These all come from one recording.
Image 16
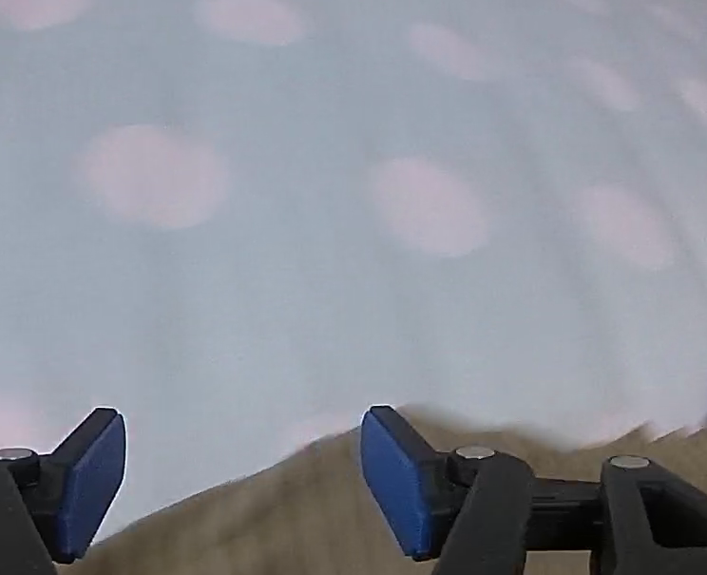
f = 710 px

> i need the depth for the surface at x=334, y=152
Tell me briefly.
About 38.6 centimeters.
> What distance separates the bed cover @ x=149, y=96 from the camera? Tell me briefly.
37.3 centimeters from the camera.
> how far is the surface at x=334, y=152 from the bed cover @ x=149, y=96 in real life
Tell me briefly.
10.8 centimeters or so.
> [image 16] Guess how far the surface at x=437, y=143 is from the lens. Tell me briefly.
Depth: 41.9 centimeters.
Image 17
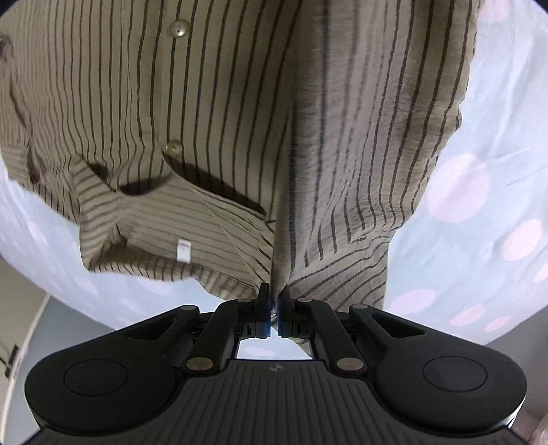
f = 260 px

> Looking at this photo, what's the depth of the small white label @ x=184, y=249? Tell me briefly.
Approximately 24.3 centimeters.
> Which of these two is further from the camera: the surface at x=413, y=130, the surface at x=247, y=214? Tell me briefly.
The surface at x=247, y=214.
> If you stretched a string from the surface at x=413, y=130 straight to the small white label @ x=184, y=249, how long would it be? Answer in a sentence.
I get 22.0 centimeters.
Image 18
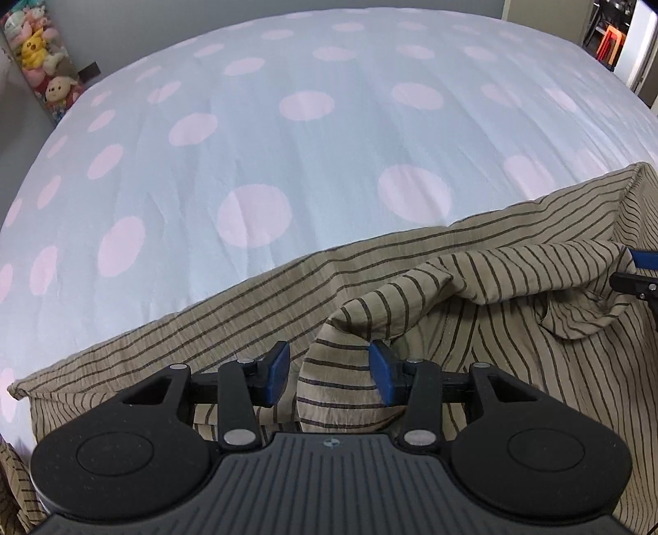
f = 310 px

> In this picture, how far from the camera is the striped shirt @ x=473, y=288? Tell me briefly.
18.3 centimeters, roughly.
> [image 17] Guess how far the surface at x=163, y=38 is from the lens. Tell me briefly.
10.3 centimeters, roughly.
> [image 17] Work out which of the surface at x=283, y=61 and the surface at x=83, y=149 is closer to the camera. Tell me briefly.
Going with the surface at x=283, y=61.
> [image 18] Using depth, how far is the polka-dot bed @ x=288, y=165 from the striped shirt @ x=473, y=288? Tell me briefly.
Roughly 19.4 centimeters.
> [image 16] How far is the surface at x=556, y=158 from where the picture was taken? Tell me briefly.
Estimated at 44.8 centimeters.
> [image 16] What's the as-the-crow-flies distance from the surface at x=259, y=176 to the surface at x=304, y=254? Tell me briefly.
Looks like 5.4 centimeters.
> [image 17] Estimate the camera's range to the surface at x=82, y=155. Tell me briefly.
Roughly 18.0 centimeters from the viewpoint.
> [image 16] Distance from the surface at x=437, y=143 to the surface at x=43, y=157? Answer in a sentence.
My estimate is 22.7 centimeters.
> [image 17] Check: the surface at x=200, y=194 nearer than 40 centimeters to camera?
Yes.
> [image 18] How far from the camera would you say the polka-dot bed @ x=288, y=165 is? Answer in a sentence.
That's 27.1 centimeters.
